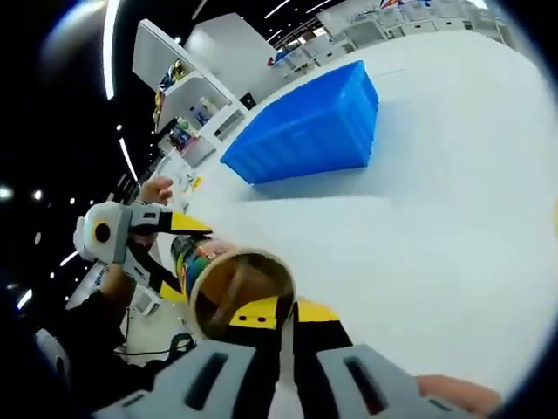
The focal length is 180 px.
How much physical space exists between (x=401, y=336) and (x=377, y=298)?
3.2cm

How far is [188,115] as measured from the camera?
120.5cm

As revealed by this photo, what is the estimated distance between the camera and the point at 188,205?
2.087 feet

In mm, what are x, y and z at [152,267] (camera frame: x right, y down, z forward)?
(-162, 68, 167)

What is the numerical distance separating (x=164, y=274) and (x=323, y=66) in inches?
41.43

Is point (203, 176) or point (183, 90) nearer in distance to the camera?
point (203, 176)

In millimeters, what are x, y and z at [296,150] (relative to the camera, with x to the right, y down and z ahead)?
(8, -64, 190)

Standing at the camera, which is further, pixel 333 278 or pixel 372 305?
pixel 333 278

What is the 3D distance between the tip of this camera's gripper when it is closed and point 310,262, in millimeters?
28

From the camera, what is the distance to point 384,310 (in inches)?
3.59

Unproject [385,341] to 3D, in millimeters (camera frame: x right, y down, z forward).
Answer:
(58, 79, 78)

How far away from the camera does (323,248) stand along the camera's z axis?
5.98 inches

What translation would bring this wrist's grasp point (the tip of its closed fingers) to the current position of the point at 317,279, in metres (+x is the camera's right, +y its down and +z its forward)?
(0.012, 0.000, 0.010)

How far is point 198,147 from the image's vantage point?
107.9 centimetres

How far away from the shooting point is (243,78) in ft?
7.410

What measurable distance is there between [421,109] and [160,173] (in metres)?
1.229

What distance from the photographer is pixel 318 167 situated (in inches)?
8.02

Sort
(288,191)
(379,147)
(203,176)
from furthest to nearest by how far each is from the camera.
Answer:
(203,176) > (288,191) > (379,147)

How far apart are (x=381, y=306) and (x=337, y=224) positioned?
8.1 centimetres

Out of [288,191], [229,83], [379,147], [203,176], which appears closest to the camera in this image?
[379,147]

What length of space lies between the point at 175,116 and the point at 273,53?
241.6cm

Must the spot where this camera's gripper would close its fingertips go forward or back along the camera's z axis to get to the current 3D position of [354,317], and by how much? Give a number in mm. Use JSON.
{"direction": "back", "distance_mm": 26}

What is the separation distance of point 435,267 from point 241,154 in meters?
0.244

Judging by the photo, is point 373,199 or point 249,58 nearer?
point 373,199

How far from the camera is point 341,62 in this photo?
57.6 centimetres

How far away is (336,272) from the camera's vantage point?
131 millimetres

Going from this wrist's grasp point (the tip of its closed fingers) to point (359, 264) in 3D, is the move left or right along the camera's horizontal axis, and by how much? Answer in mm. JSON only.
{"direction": "right", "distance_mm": 40}
